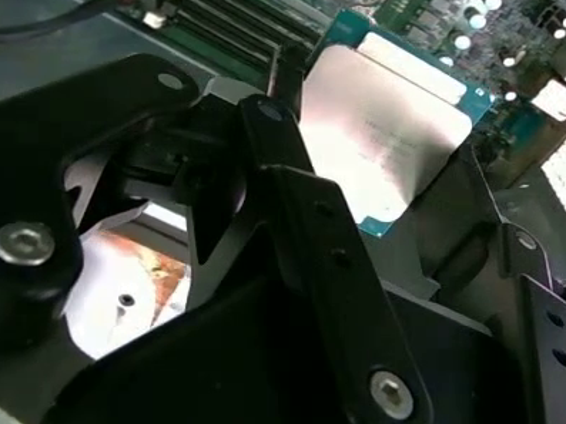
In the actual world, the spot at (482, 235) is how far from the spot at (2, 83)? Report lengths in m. About 0.193 metres
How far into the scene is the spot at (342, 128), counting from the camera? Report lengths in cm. About 14.2 centimetres
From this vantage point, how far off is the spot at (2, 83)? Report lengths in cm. About 22.3 centimetres
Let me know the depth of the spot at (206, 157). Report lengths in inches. About 4.2 inches
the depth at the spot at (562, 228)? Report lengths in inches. About 10.6 inches
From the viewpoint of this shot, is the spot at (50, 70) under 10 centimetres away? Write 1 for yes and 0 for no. 0
